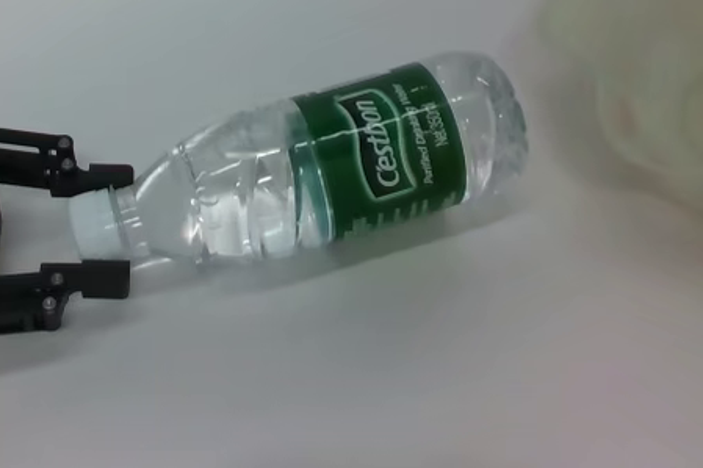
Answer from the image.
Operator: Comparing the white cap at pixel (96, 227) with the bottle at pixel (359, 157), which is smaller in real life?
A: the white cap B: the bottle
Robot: A
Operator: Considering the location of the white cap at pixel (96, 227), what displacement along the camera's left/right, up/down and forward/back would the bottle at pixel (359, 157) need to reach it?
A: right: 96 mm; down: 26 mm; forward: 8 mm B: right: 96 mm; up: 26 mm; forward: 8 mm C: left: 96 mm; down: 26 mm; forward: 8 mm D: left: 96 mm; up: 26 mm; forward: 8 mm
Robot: C
